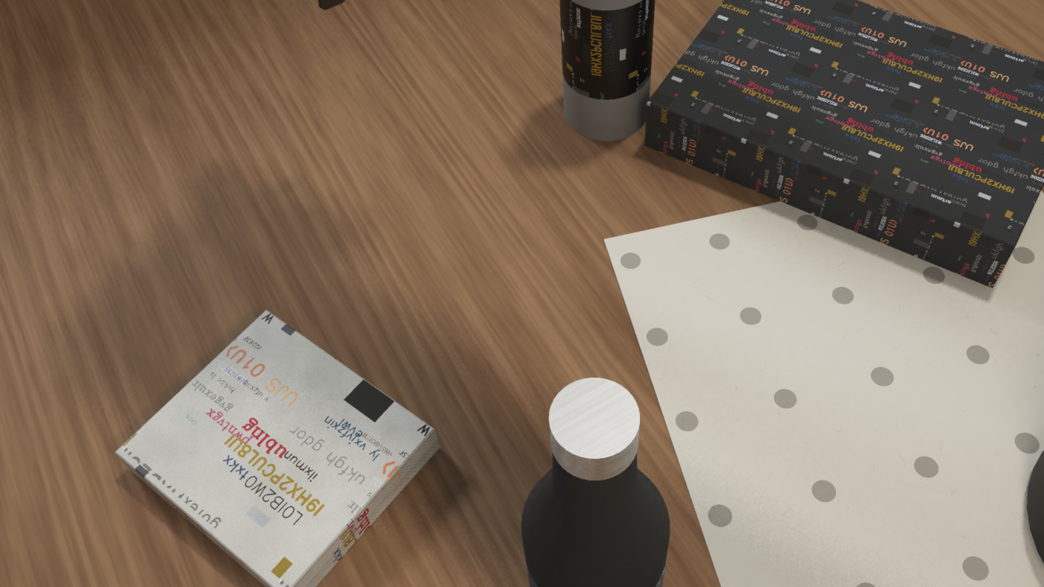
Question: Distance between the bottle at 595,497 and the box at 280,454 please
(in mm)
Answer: Around 266 mm.

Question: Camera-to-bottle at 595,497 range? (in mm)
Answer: Around 361 mm.

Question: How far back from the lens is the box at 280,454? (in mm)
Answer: Around 573 mm.

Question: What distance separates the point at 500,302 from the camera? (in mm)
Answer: Around 651 mm.

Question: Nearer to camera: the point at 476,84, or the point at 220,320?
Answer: The point at 220,320.

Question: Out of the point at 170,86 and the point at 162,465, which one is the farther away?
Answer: The point at 170,86.

